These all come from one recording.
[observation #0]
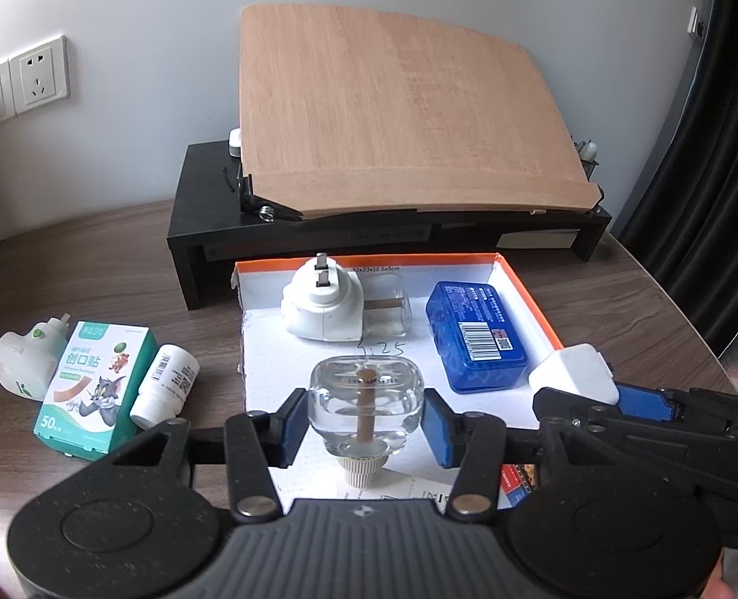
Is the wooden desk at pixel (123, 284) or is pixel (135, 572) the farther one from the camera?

wooden desk at pixel (123, 284)

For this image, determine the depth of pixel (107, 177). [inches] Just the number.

14

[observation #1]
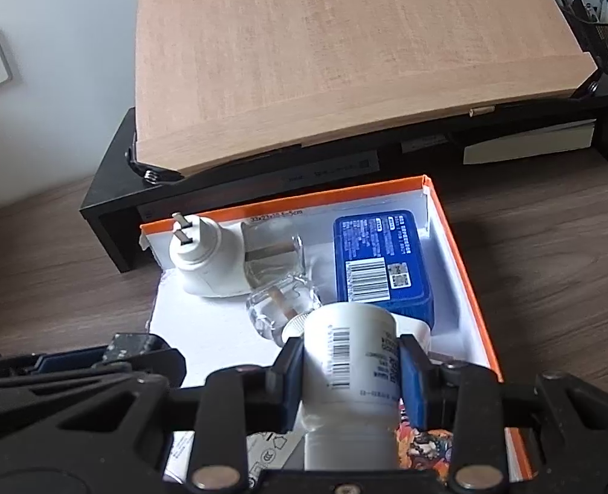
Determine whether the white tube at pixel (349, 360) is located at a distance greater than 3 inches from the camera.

Yes

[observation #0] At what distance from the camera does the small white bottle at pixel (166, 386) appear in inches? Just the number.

8

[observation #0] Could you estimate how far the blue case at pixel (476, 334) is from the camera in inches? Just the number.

10

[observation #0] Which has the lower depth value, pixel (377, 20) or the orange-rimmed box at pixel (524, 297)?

orange-rimmed box at pixel (524, 297)

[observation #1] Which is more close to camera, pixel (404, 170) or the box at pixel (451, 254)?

box at pixel (451, 254)

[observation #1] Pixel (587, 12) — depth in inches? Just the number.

15

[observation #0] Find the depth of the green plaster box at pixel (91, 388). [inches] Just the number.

7

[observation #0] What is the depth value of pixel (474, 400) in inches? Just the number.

10

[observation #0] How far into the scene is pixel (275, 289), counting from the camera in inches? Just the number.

11

